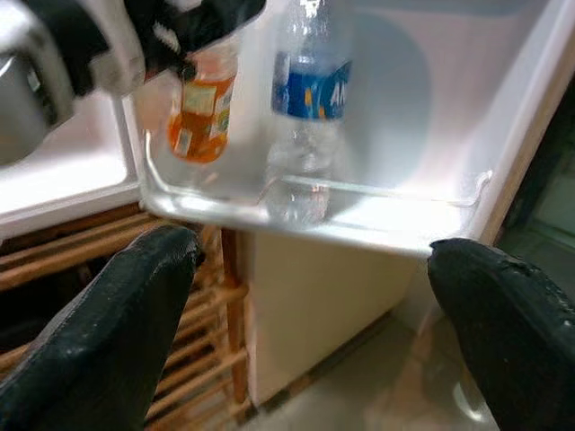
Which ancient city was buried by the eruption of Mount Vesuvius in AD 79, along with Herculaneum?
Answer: Pompeii was buried by that eruption along with Herculaneum.
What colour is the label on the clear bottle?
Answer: The label on the clear bottle is mainly blue.
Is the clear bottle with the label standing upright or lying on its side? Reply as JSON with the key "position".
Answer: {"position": "upright"}
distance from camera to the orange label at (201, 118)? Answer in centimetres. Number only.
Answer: 29.8
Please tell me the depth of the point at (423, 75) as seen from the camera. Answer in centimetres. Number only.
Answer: 28.2
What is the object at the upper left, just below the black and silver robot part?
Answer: It is a small bottle with orange contents.
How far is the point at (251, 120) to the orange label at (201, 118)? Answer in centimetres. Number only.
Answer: 5.6
